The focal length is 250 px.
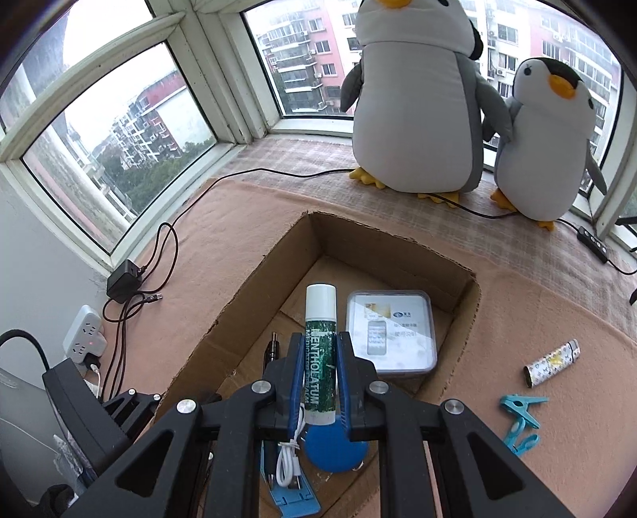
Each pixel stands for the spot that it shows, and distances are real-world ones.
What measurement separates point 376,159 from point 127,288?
42.4cm

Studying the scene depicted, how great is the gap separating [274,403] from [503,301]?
0.777ft

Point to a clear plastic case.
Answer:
(390,331)

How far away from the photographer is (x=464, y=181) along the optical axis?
24.3 cm

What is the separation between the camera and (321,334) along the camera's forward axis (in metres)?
0.11

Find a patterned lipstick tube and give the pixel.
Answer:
(552, 363)

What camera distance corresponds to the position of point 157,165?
1.287ft

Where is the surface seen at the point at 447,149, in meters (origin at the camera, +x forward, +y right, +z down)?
(0.218, 0.140, -0.140)

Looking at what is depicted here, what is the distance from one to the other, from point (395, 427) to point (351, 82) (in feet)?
1.11

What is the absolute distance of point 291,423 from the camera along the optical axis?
0.212 ft

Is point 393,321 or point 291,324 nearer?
point 393,321

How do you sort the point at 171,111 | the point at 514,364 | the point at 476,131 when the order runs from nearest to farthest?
the point at 514,364
the point at 476,131
the point at 171,111

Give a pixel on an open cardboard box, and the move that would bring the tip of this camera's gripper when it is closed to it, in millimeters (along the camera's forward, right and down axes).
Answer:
(255, 287), offset (81, -58, -28)

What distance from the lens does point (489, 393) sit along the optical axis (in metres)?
0.16

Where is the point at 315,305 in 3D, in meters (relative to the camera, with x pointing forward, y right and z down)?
(0.119, -0.002, 0.014)

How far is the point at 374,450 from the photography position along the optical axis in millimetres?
161

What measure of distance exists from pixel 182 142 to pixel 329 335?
0.54 meters

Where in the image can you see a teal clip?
(520,418)

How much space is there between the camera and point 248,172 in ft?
1.36

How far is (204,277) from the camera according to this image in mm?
303

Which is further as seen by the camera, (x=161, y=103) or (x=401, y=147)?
(x=161, y=103)

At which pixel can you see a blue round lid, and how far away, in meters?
(337, 450), 0.154 meters
